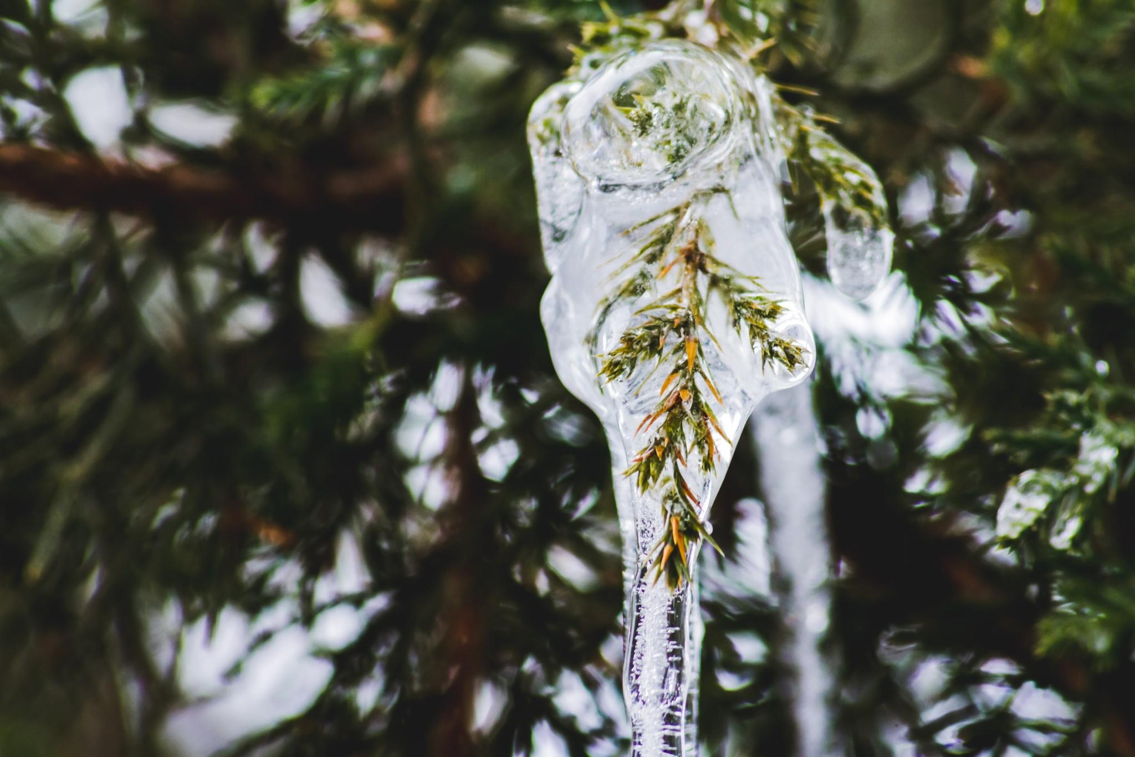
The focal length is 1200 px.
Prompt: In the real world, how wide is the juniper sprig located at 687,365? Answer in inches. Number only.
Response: 1.3

